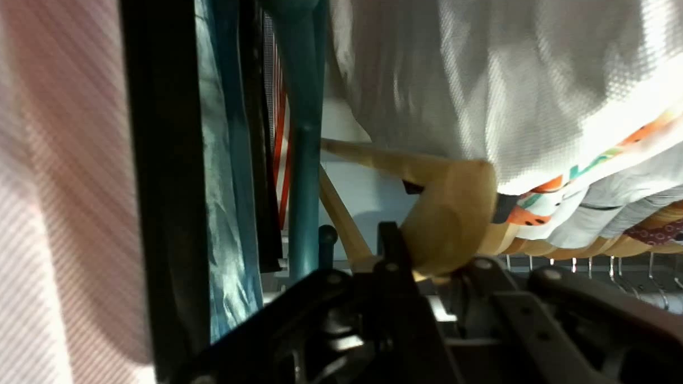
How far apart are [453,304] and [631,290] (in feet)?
1.228

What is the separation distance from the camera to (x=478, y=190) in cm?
12.7

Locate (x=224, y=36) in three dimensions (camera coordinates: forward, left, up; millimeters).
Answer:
(204, 58, 77)

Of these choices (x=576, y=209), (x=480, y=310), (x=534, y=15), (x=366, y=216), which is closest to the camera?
(x=480, y=310)

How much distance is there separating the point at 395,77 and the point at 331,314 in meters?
0.339

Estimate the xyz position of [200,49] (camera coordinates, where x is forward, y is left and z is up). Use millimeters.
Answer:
(201, 69, 70)

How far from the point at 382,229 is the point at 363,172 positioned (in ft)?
1.518

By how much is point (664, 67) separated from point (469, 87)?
0.420 ft

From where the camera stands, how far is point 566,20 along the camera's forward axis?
0.662ft

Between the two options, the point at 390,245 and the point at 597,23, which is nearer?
the point at 390,245

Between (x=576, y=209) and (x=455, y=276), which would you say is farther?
(x=576, y=209)

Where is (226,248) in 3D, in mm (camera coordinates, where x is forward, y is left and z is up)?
(227, 63, -32)

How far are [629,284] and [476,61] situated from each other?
29.4 cm

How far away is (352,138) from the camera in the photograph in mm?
604

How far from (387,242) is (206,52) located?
5.21 inches

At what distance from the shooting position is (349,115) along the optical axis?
592mm

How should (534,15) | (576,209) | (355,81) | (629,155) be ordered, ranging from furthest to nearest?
(355,81) → (576,209) → (629,155) → (534,15)

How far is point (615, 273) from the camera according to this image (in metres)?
0.407

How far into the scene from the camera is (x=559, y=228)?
33.3 cm

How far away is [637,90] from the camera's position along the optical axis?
0.178 meters

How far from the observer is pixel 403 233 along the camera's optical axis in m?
0.150

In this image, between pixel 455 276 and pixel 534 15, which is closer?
pixel 455 276

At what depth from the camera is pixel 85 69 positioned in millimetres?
78
